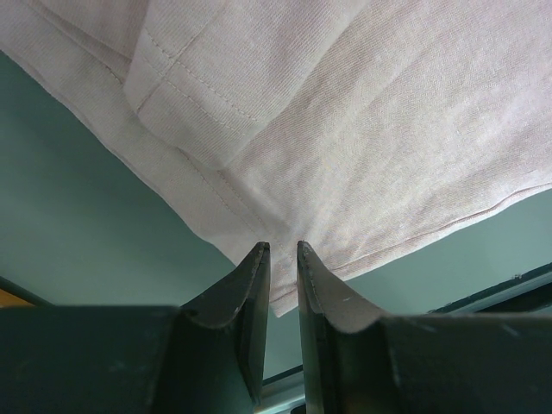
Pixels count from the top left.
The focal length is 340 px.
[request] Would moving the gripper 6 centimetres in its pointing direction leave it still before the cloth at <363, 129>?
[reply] No
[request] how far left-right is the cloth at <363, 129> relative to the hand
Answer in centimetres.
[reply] 3 centimetres right
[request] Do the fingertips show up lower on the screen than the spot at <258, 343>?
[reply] No
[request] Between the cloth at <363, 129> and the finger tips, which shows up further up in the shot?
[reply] The cloth at <363, 129>
